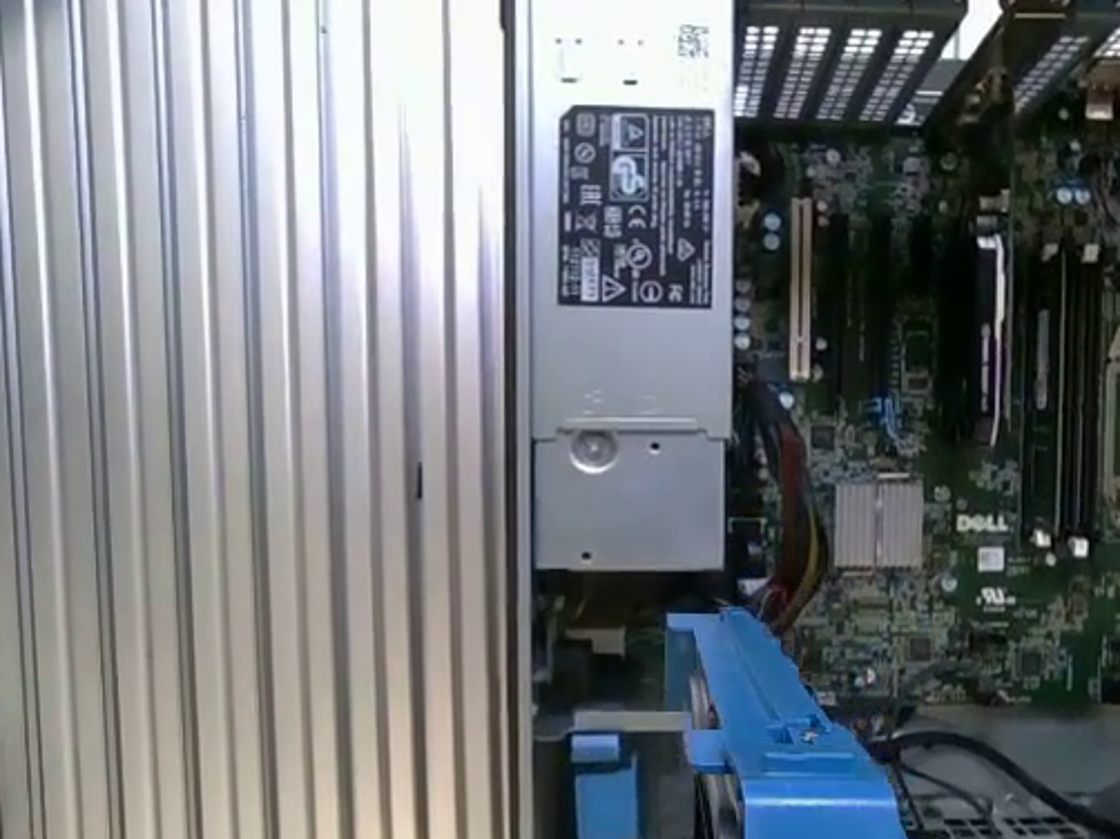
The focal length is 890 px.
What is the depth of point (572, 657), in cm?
32.8
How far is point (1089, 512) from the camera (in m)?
0.444
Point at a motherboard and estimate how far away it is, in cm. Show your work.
Pixel: (1060, 389)
Edge pixels: (1047, 114), (1047, 704)
Apparent size = 704 − 114 = 590 px
Physical size ≈ 29.6 cm
Depth = focal length × physical size ÷ apparent size = 890 × 29.6 ÷ 590 = 44.7 cm
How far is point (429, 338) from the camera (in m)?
0.464
